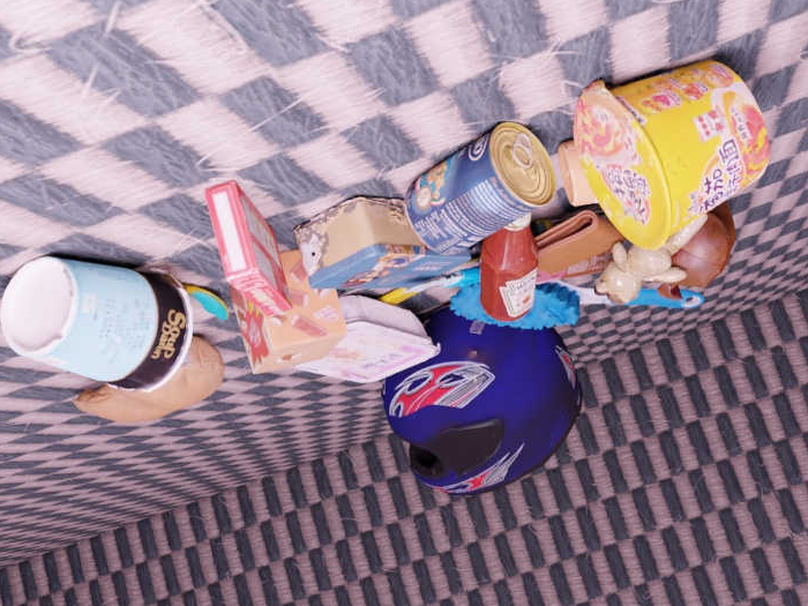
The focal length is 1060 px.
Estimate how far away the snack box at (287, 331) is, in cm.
103.7
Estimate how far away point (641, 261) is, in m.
1.165
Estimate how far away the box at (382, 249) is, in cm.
99.7
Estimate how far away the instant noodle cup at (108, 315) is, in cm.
85.4
